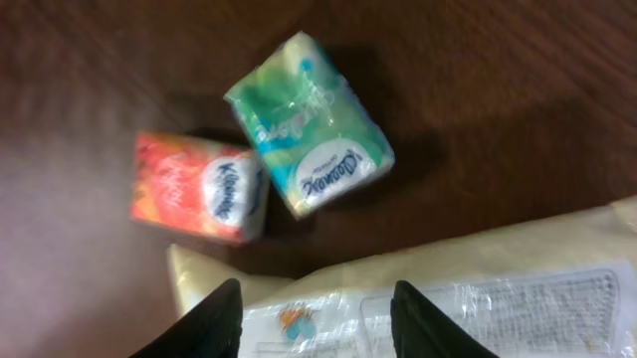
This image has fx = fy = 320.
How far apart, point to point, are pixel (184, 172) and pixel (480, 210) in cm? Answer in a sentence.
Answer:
I get 15.0 centimeters.
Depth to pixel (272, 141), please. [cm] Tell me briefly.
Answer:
Roughly 15.2 centimeters from the viewpoint.
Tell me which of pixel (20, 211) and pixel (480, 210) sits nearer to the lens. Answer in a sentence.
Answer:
Pixel (480, 210) is nearer the lens.
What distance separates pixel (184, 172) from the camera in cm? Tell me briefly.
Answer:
16.8 centimeters, roughly.
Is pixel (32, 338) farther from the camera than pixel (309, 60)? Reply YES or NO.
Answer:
YES
